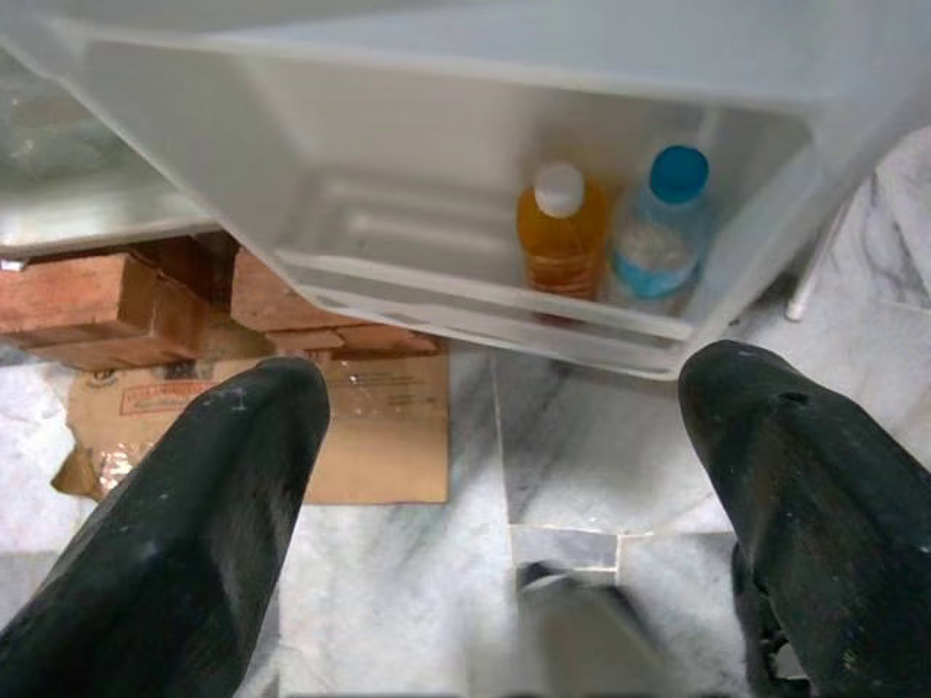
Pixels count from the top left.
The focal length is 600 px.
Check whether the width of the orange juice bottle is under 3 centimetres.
No.
